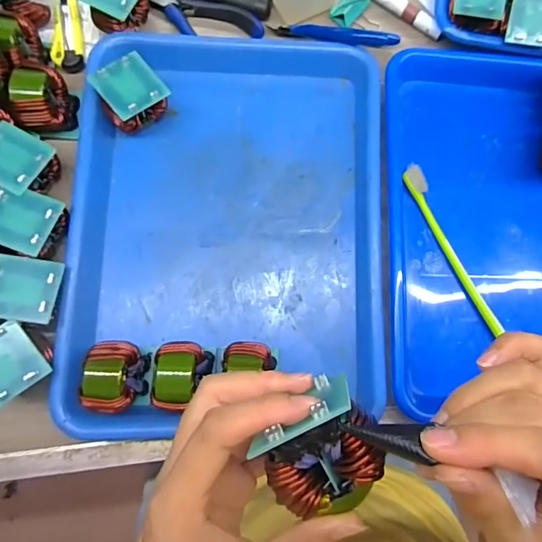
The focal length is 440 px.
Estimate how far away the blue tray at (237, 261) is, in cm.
36.1
